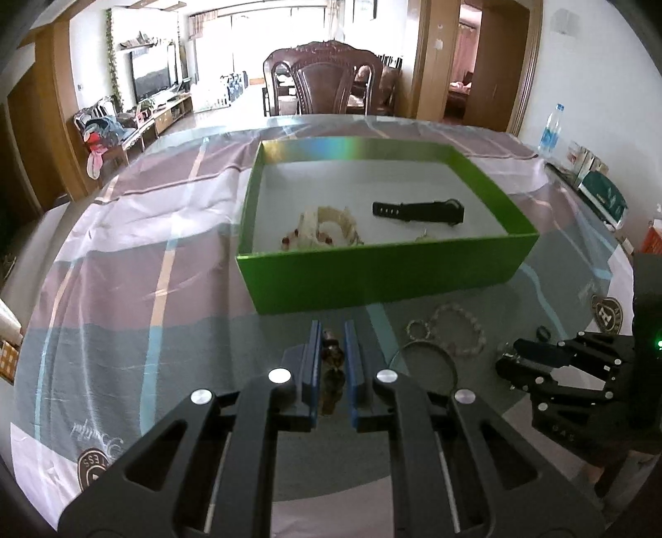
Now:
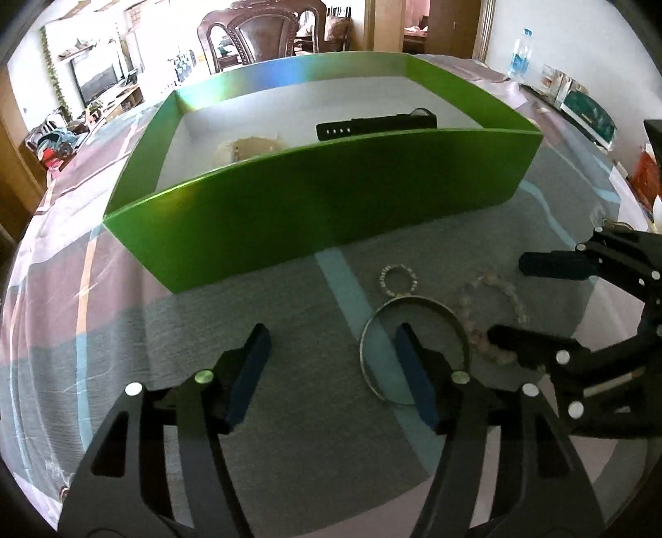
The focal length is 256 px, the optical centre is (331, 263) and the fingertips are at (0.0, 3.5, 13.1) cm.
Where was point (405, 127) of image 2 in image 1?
[438, 218]
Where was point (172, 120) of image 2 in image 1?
[259, 173]
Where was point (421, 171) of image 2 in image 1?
[446, 264]
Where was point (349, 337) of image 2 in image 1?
[383, 361]
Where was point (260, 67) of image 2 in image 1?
[330, 141]
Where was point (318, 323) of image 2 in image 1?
[364, 350]
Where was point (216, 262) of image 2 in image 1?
[295, 301]
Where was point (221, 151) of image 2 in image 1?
[308, 219]
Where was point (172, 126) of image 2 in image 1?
[259, 178]
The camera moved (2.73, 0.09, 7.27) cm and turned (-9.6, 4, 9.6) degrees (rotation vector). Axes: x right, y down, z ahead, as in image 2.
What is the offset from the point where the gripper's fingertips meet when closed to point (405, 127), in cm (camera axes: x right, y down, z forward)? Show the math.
Same point in image 1: (438, 218)
Lens distortion: too large to triangulate
Estimated depth ~ 20.4 cm
Right of the camera ~ 6.8 cm
Down from the camera ~ -12.5 cm
From the fingertips = (right, down, depth) - fingertips = (6.8, -12.5, 20.4) - (0.0, 3.5, 13.1) = (6.8, -16.0, 7.3) cm
Is that point where the fingertips would close? no
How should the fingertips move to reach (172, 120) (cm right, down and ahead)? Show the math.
Same point in image 1: (259, 173)
Lens distortion: too large to triangulate
Estimated depth ~ 17.8 cm
Right of the camera ~ -15.0 cm
Down from the camera ~ -13.4 cm
From the fingertips = (right, down, depth) - fingertips = (-15.0, -13.4, 17.8) - (0.0, 3.5, 13.1) = (-15.0, -16.9, 4.7) cm
Is that point where the fingertips would close? no
